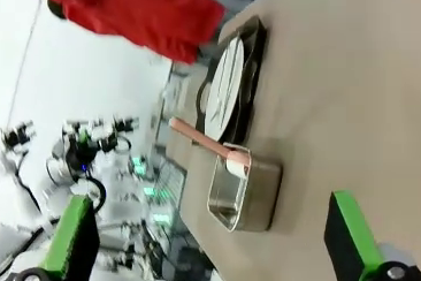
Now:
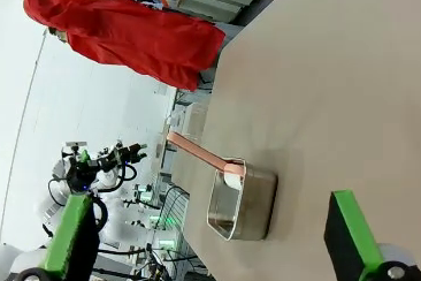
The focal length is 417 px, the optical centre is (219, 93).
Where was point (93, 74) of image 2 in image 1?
[89, 45]
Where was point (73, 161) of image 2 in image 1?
[72, 140]
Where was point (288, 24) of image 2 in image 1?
[295, 7]
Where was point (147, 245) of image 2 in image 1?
[142, 221]
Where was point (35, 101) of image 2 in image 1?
[29, 72]
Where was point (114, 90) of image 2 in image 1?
[109, 61]
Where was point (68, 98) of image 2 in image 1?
[63, 69]
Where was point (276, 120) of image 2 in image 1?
[282, 107]
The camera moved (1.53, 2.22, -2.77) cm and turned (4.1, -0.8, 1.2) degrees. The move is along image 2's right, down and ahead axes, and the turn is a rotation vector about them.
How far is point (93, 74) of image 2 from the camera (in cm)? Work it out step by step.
Match in image 1: (89, 45)
Lens distortion: too large to triangulate
Estimated depth ≈ 455.3 cm
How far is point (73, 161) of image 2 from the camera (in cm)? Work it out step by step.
Match in image 1: (72, 140)
Lens distortion: too large to triangulate
Estimated depth ≈ 109.7 cm
